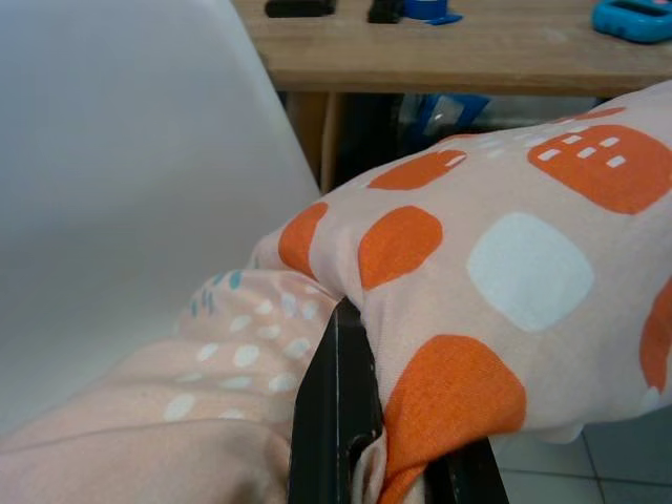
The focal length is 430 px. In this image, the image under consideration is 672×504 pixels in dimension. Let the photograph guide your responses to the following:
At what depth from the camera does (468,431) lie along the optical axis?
0.064 meters

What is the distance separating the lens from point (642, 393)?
91mm

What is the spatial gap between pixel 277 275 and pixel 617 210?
0.309 ft

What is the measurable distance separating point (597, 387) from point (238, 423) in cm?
7.1

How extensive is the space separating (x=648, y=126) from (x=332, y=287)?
0.106 meters

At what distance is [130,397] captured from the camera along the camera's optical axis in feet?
0.354

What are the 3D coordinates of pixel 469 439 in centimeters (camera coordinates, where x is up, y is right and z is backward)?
(-2.9, 2.0, -6.4)

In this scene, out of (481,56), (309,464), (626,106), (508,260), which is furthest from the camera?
(481,56)

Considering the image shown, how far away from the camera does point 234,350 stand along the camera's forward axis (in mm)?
123

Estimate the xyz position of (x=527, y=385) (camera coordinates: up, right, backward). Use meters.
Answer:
(-0.024, 0.033, -0.072)

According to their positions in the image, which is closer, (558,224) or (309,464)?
(309,464)

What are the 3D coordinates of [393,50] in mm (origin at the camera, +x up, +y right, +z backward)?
(236, 69, -509)

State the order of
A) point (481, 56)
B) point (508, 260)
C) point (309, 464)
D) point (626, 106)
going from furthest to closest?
1. point (481, 56)
2. point (626, 106)
3. point (508, 260)
4. point (309, 464)

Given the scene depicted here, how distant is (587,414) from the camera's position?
8.0 centimetres

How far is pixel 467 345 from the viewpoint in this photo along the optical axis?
71mm

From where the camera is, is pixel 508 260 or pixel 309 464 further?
pixel 508 260

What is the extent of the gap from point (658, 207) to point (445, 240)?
5.3cm

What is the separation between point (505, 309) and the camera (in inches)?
3.02

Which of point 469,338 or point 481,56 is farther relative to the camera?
point 481,56

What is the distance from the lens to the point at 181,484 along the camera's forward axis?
71 millimetres

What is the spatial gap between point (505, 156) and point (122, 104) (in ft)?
1.196

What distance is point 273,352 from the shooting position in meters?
0.119

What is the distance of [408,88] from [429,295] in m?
0.426
